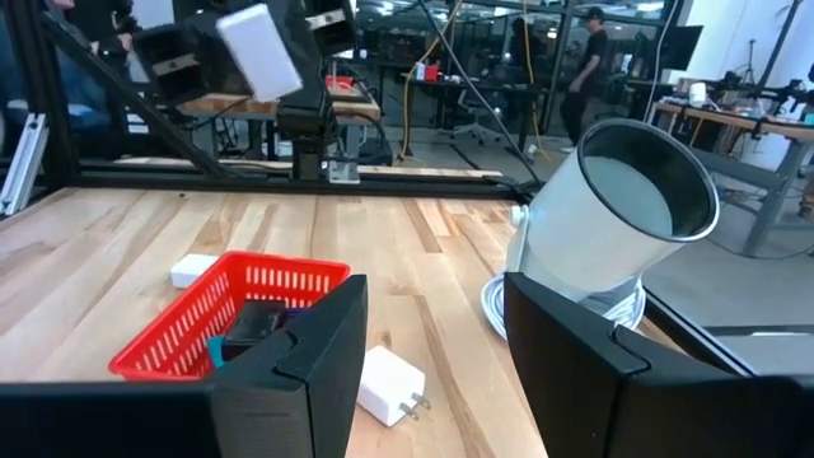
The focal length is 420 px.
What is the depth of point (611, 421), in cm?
6.2
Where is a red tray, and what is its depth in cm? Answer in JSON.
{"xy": [165, 355], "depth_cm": 28.0}
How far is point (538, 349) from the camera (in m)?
0.084
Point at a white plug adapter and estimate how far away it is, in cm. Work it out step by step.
Location: (391, 387)
Endpoints: (374, 416), (409, 364)
Span in the image = √((409 - 374)² + (416 - 364)²) = 63 px
True span ≈ 4.2 cm
Distance = focal length · true span / span in the image = 420 · 4.2 / 63 = 28.0 cm
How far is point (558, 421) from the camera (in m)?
0.077
